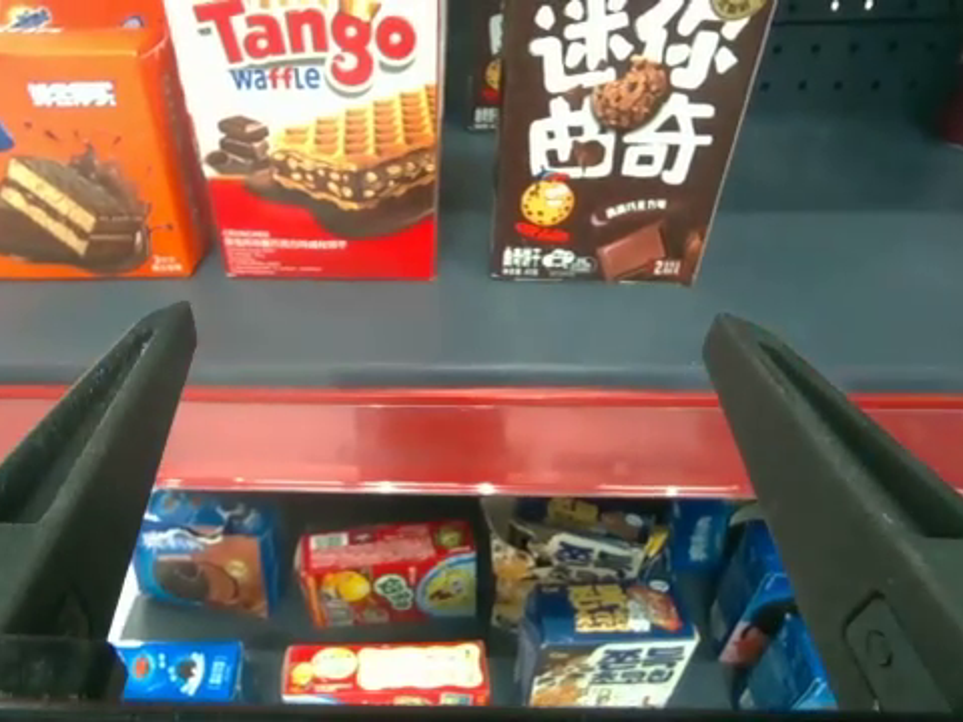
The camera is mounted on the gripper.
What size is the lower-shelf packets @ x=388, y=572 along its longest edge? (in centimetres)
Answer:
14.7 centimetres
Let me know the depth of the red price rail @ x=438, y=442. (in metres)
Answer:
0.253 metres
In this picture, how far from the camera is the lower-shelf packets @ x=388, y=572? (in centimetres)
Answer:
56.4 centimetres
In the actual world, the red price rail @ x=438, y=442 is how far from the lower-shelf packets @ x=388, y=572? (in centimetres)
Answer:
34.3 centimetres
